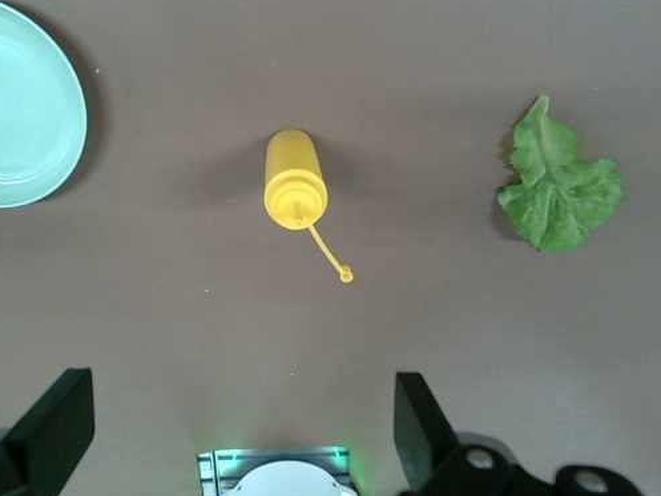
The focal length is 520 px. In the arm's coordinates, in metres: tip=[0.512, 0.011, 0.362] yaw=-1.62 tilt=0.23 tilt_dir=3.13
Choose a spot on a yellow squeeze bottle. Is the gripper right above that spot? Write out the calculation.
Yellow squeeze bottle: at (295, 188)
Spot straight below the gripper: (263, 131)
Offset right in the picture ≈ 0.026 m
Offset up in the picture ≈ -0.010 m
Picture right, in the arm's axes = (cos(yaw), sin(yaw)) = (cos(-1.62), sin(-1.62)) = (-0.049, -0.999)
Picture up, in the arm's axes = (-sin(yaw), cos(yaw)) = (0.999, -0.049)
Move = offset right · picture right + offset up · picture up = 0.026 · (-0.049, -0.999) + (-0.010) · (0.999, -0.049) = (-0.011, -0.025) m
New position = tip + move = (0.512, 0.011) + (-0.011, -0.025) = (0.501, -0.014) m
Length of the move = √((-0.011)² + (-0.025)²) = 0.027 m
Lined up (within 0.02 m)? 0.027 ≥ 0.02, so no
